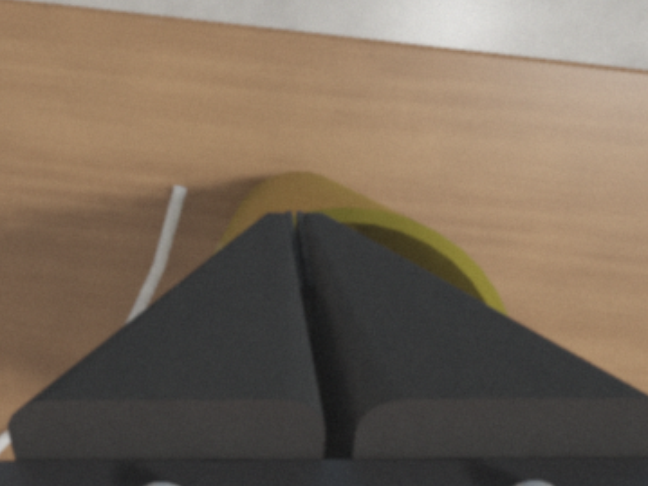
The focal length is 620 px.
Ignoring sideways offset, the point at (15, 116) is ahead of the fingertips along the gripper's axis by 125mm.
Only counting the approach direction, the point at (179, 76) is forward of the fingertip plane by 129mm.
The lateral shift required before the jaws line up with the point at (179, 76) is 31mm to the left.
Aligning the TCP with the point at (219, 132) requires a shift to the left.
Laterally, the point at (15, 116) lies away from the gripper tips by 94mm to the left.
